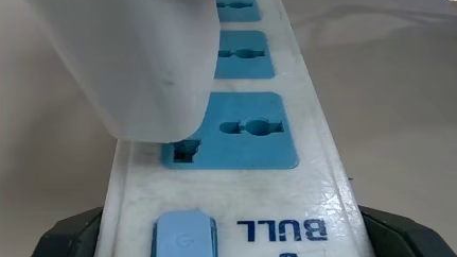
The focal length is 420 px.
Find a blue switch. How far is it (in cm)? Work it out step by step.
Position in the image: (186, 253)
Edge pixels: (152, 254), (215, 254)
Apparent span = 215 - 152 = 63 px
Actual span: about 1.2 cm
Depth = focal length * actual span / apparent span = 420 * 1.2 / 63 = 8.0 cm
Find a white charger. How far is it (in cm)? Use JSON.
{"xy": [111, 31], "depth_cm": 6.2}
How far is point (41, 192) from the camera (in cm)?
13.9
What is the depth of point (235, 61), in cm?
13.3
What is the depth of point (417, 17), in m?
0.23
